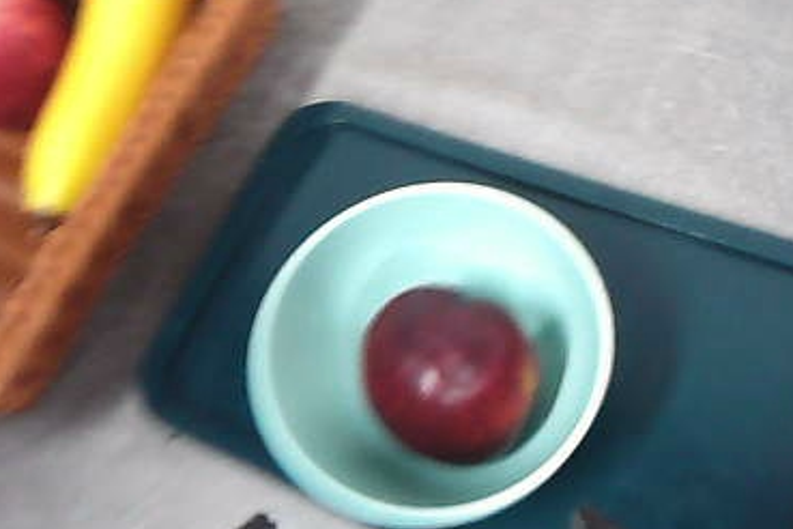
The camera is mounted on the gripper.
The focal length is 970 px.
Should I tell someone to clear more table space for the pale green bowl at pixel 304,390 than for the plum at pixel 452,373?
yes

If I'm setting the plum at pixel 452,373 down, will it need more room than the pale green bowl at pixel 304,390?
no

